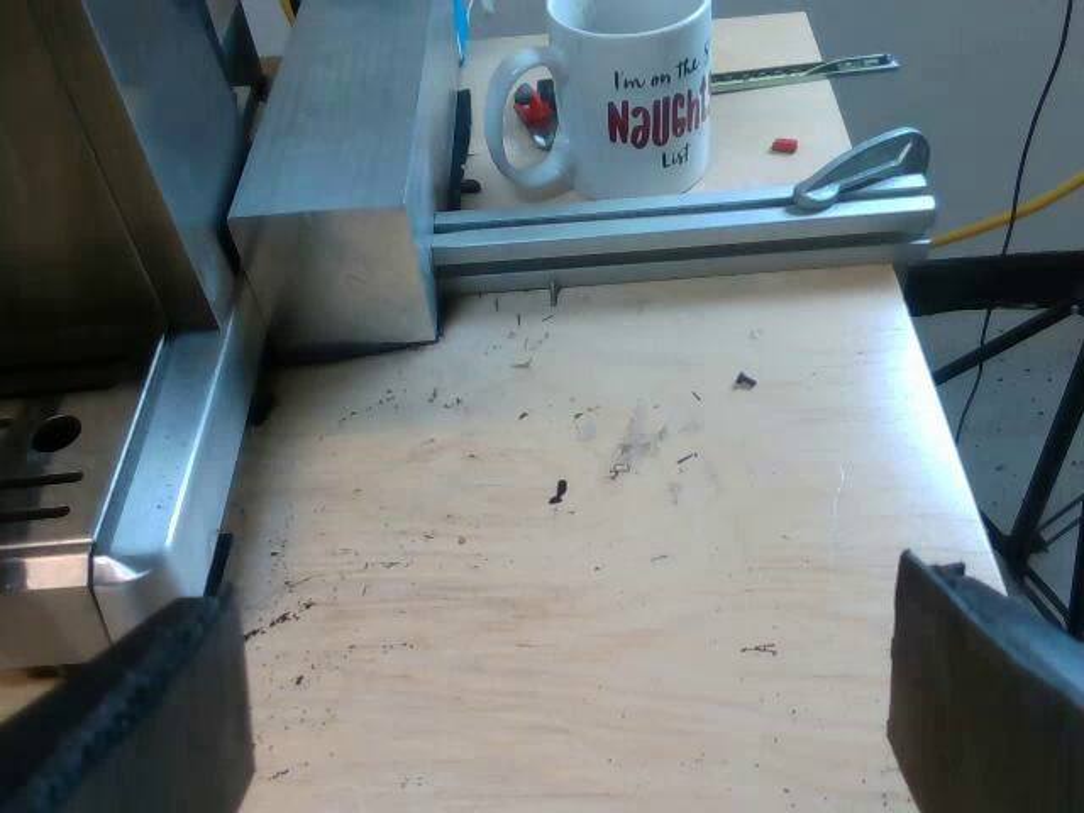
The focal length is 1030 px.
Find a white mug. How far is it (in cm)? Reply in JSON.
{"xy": [636, 85], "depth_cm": 50.7}
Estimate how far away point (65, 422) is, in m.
0.40
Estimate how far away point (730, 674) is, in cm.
36.3
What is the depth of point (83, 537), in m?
0.35
